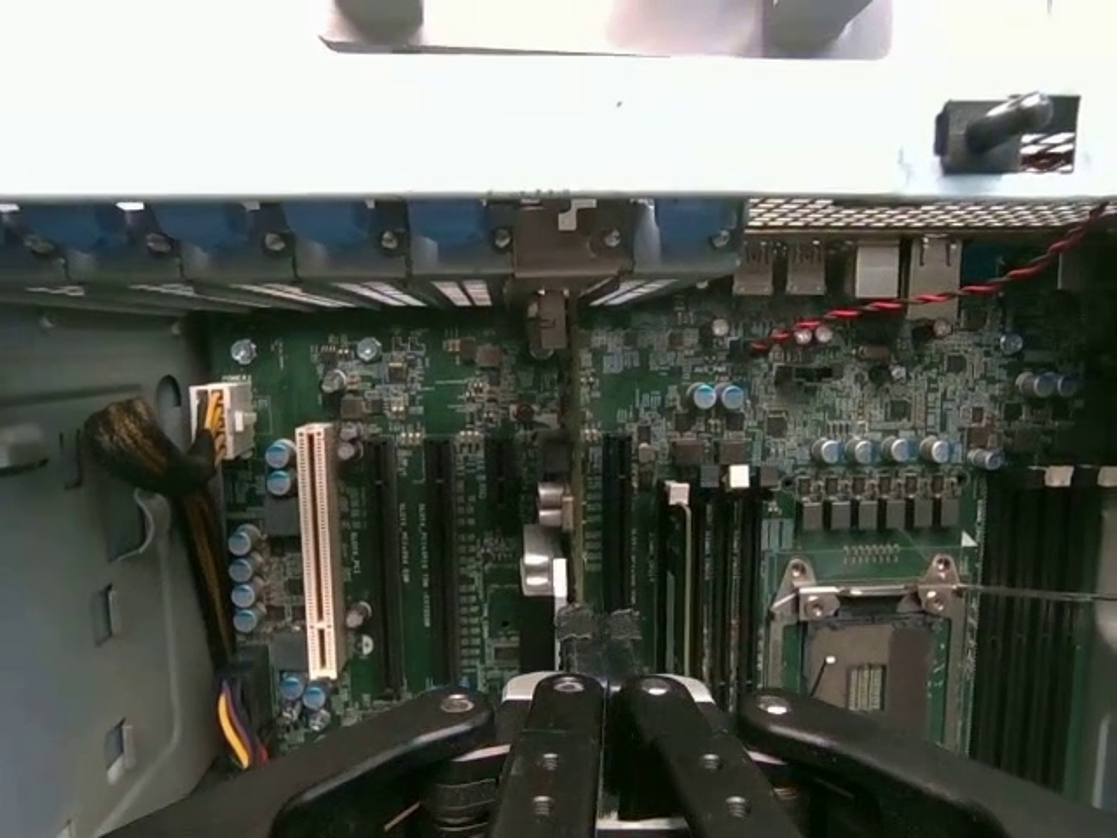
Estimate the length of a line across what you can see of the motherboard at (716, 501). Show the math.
Physical size ≈ 27.3 cm
Opposite edges: (224, 501), (985, 501)
Size in the image = 985 - 224 = 761 px
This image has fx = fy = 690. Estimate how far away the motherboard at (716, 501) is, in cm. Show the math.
Distance = focal length · physical size / size in the image = 690 · 27.3 / 761 = 24.8 cm
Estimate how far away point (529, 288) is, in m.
0.148
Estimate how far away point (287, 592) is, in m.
0.239
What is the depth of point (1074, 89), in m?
0.089
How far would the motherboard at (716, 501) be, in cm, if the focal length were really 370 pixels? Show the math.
Distance = focal length · physical size / size in the image = 370 · 27.3 / 761 = 13.3 cm
